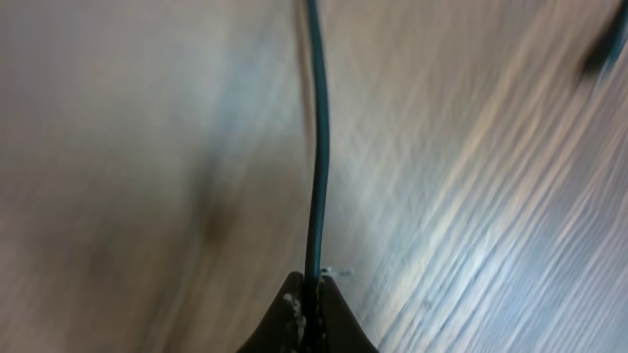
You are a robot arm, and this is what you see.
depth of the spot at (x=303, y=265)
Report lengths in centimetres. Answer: The spot at (x=303, y=265) sits 14.1 centimetres from the camera.
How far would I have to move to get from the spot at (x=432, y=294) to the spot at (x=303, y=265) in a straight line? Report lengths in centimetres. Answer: Between the spot at (x=432, y=294) and the spot at (x=303, y=265), the distance is 6.4 centimetres.
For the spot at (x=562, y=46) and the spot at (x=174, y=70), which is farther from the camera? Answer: For the spot at (x=562, y=46) versus the spot at (x=174, y=70), the deeper object is the spot at (x=562, y=46).
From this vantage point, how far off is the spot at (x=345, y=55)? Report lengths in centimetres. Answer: Looking through the camera, the spot at (x=345, y=55) is about 13.8 centimetres away.
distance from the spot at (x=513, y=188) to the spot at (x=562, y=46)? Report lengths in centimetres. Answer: A straight line from the spot at (x=513, y=188) to the spot at (x=562, y=46) would be 7.3 centimetres long.
